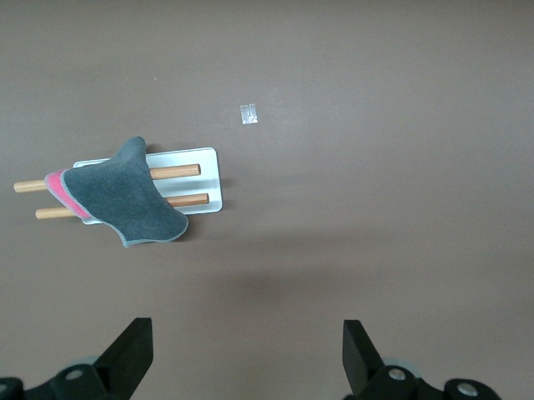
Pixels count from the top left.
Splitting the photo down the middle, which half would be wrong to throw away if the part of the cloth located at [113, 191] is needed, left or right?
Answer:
left
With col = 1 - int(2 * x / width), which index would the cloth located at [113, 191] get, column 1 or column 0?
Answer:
column 1
